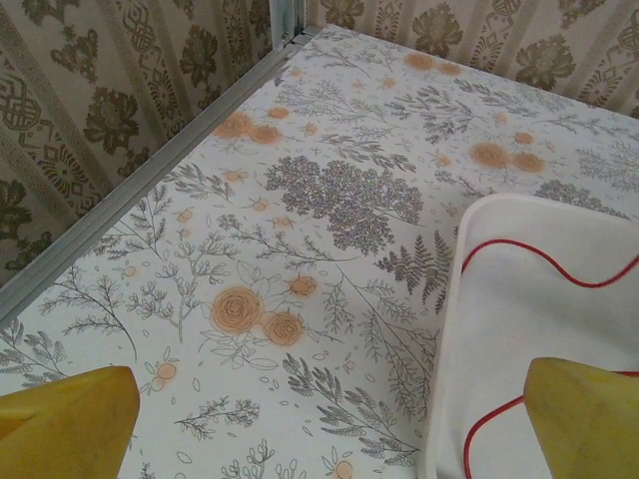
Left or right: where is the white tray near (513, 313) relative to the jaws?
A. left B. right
B. right
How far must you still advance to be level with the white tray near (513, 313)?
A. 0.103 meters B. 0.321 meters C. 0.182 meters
C. 0.182 meters
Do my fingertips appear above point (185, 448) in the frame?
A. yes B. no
A. yes
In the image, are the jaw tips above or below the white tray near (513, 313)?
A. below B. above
A. below
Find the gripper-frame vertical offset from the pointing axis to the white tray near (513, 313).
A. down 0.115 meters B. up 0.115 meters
A. down 0.115 meters
